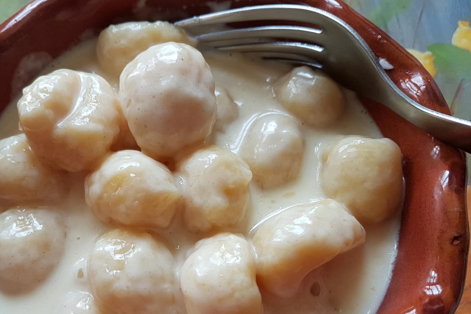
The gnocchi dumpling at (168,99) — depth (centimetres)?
about 24.0 cm
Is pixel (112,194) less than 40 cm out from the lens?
yes
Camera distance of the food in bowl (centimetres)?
about 25.2 cm
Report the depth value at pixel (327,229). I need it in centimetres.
about 23.1 cm
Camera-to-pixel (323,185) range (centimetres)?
about 25.6 cm
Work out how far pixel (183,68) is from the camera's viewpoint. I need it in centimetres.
about 24.2 cm
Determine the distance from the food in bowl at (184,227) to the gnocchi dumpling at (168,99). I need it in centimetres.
about 4.2 cm
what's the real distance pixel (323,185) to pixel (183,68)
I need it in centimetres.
about 6.0 cm
